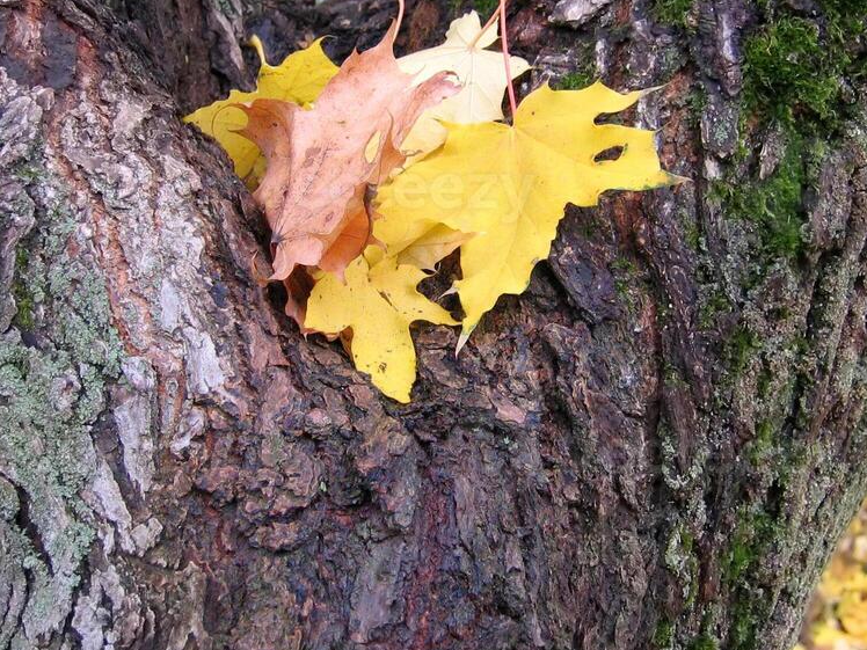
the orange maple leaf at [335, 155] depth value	54 cm
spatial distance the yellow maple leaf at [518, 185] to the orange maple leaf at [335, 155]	9 cm
